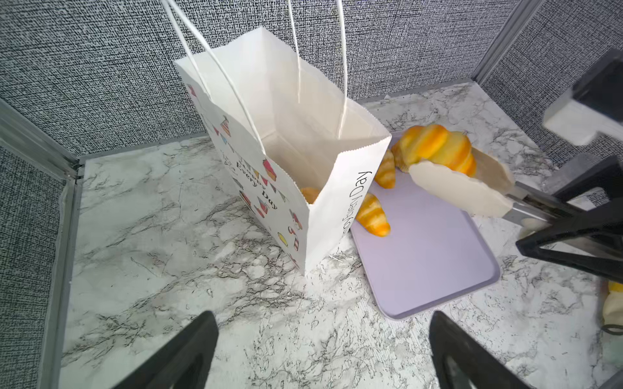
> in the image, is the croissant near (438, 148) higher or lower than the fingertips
higher
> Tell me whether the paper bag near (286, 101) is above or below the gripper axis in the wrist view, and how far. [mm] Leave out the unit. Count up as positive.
+66
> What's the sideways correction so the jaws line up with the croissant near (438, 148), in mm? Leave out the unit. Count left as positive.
-118
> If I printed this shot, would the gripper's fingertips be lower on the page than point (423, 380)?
no
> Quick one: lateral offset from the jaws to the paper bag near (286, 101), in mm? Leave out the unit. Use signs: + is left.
+44
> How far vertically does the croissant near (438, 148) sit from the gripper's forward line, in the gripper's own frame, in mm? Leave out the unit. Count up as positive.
+34
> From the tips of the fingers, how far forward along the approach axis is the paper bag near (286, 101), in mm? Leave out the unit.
269
